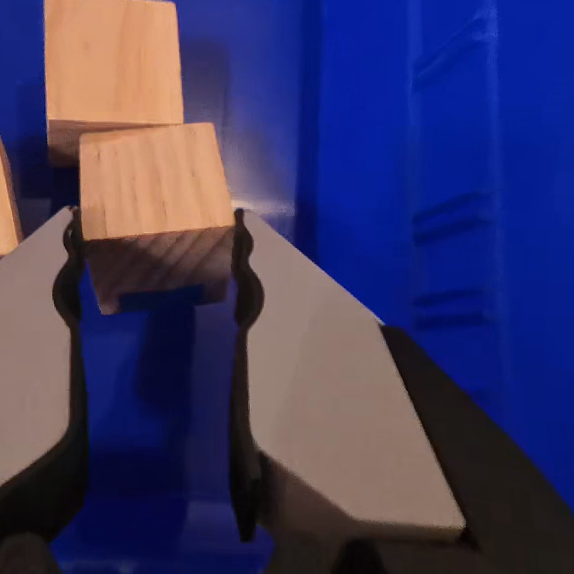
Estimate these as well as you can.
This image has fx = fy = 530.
From where the picture was taken, the surface at (502, 180) is about 0.137 meters away.
In this image, the depth of the surface at (404, 1) is roughly 0.174 meters.
When the surface at (214, 59) and the surface at (450, 49) are compared by distance to the camera, the closer is the surface at (450, 49).
The surface at (502, 180) lies at a distance from the surface at (192, 49) of about 0.121 meters.
Of the surface at (4, 434) and the surface at (317, 133), the lower depth value goes to the surface at (4, 434).
Relative to the camera, the surface at (192, 49) sits at a depth of 0.195 meters.
A string stretched from the surface at (450, 49) to the surface at (404, 1) would measure 0.032 meters.
